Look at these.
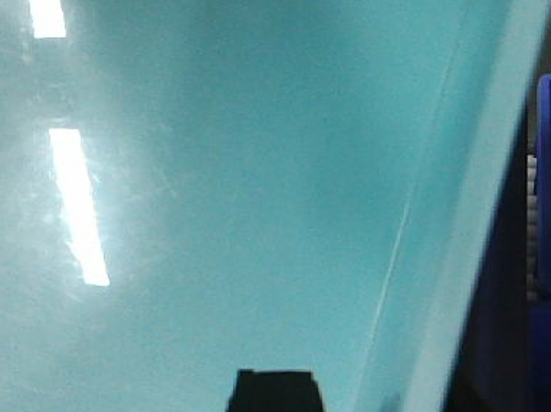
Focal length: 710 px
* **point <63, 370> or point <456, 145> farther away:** point <63, 370>
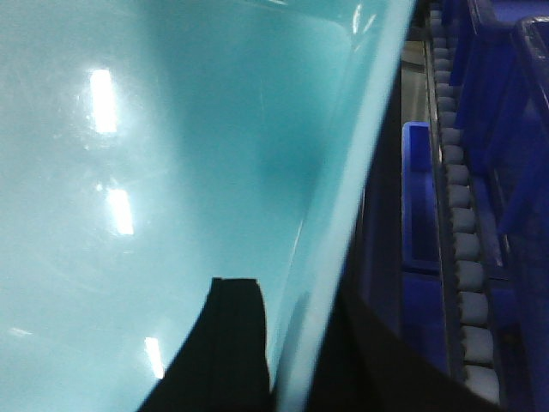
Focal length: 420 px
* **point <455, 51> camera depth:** 62.0 centimetres
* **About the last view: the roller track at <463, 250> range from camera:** 43.0 centimetres
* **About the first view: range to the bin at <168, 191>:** 19.6 centimetres
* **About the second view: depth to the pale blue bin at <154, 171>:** 19.1 centimetres
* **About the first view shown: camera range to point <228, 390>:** 18.8 centimetres
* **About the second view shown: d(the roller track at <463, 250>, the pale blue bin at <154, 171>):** 34.7 centimetres
